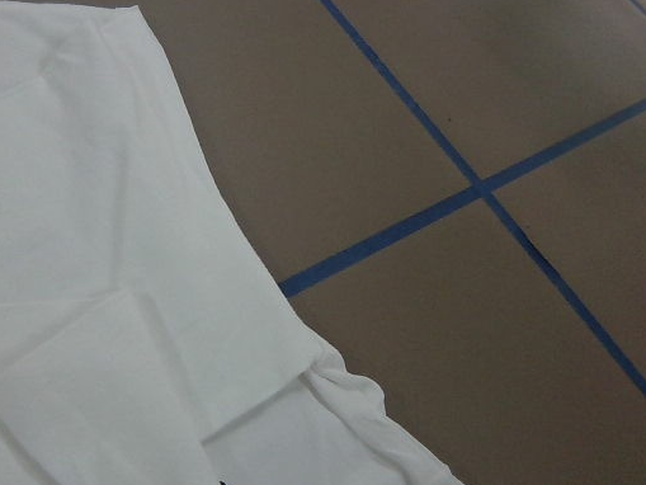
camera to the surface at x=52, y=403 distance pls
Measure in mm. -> 238mm or so.
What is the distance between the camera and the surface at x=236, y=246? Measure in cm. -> 30.8cm or so.
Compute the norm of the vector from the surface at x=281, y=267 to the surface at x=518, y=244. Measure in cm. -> Somewhere around 16.8cm.
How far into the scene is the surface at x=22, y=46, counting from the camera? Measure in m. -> It's 0.326m away.
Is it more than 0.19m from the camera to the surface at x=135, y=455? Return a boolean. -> True
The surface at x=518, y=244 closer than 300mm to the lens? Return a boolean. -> False
